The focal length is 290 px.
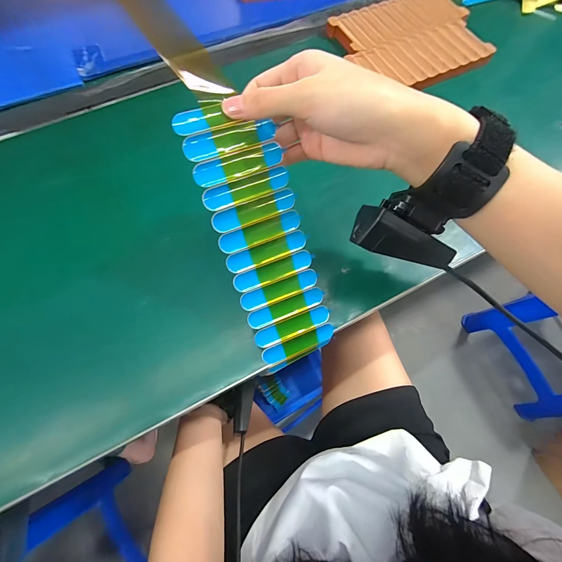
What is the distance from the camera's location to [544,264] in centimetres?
17.6

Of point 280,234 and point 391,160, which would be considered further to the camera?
point 280,234

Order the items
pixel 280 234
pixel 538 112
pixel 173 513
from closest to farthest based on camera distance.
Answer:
pixel 280 234 → pixel 173 513 → pixel 538 112

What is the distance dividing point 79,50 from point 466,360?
4.058 ft

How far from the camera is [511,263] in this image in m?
0.191

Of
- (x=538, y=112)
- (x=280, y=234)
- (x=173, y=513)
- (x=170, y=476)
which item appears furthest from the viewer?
(x=538, y=112)

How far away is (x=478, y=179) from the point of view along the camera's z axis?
0.523 feet

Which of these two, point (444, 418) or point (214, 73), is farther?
point (444, 418)

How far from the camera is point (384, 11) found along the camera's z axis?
1.275 feet

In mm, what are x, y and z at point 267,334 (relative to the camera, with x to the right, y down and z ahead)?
(-10, 42, 227)

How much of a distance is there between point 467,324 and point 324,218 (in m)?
0.922

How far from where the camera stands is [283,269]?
8.76 inches

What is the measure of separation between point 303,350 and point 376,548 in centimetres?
20.6

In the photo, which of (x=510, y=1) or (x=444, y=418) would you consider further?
(x=444, y=418)

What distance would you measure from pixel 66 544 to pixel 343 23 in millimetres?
1430

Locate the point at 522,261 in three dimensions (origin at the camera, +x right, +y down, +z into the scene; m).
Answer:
(0.154, -0.013, 0.184)

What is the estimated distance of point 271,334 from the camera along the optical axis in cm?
22.7

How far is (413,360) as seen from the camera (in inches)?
37.97

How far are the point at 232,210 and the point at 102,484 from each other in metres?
0.958

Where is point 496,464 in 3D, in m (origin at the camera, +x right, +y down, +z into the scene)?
(0.613, 0.523, 0.822)

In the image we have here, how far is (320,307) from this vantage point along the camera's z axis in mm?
236

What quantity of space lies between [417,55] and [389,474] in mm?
501

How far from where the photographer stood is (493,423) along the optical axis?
904 millimetres
